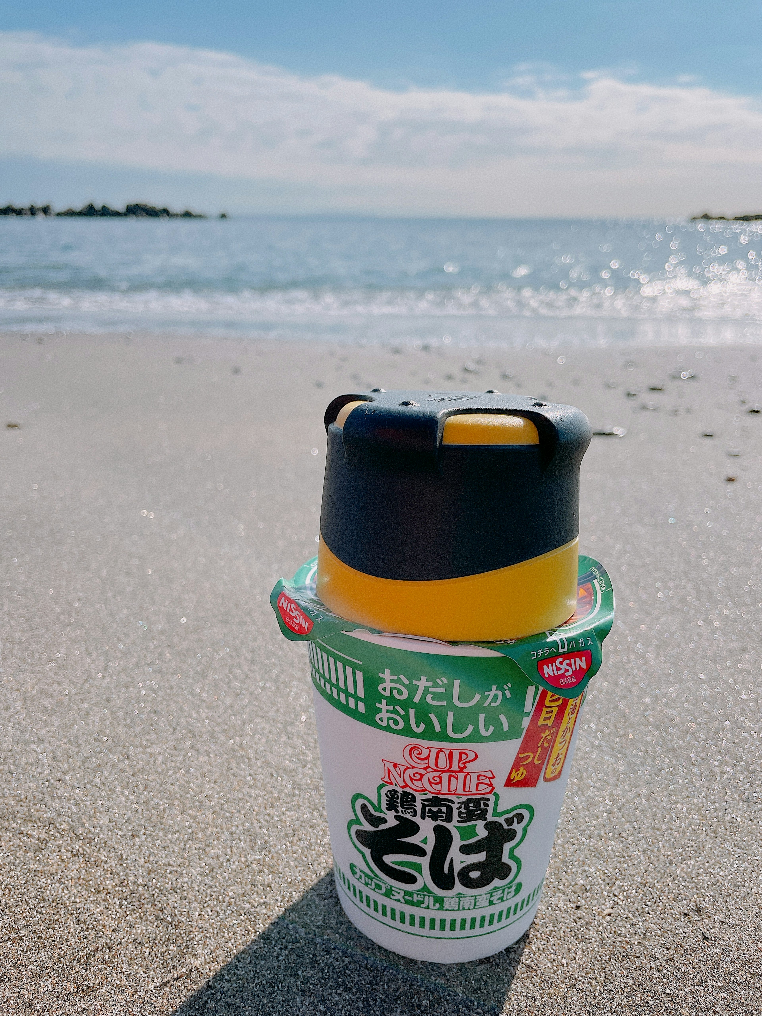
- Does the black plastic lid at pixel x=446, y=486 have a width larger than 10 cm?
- No.
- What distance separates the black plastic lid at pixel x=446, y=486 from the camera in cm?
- Around 27.7 cm.
